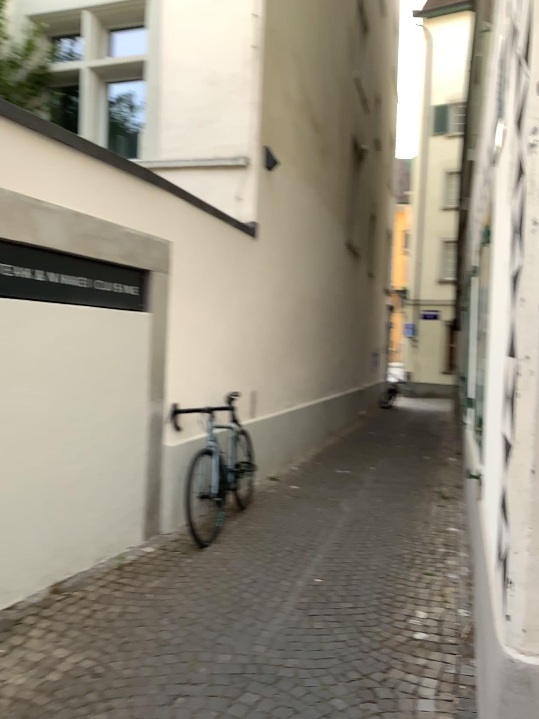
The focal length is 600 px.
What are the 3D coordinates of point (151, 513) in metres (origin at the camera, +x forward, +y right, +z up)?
(4.34, -0.85, -1.12)

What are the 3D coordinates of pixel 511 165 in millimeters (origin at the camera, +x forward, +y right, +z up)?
(1905, 757, 604)

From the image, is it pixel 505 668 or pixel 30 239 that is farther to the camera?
pixel 30 239

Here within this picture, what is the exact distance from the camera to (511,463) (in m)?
1.68

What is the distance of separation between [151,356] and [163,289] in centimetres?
48

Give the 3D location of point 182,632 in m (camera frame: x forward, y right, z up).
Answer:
(2.98, -0.43, -1.35)

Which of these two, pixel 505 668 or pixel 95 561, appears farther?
pixel 95 561

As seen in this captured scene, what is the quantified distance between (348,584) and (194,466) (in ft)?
5.52

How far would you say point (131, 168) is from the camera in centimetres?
390

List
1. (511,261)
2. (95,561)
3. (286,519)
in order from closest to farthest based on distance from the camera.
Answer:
1. (511,261)
2. (95,561)
3. (286,519)

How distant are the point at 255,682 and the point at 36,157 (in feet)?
9.04

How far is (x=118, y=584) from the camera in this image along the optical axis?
3445 mm

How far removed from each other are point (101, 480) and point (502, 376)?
2.72 m

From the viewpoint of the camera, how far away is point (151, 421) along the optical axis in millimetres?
4289

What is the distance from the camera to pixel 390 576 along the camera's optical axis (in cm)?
379

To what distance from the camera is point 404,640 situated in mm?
2943

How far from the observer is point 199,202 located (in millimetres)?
4824

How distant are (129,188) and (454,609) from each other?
317 centimetres

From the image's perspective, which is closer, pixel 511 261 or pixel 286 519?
pixel 511 261

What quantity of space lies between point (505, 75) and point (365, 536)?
342cm

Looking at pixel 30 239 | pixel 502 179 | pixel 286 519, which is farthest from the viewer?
pixel 286 519

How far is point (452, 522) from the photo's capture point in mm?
4859

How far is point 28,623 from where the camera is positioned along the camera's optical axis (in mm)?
2930
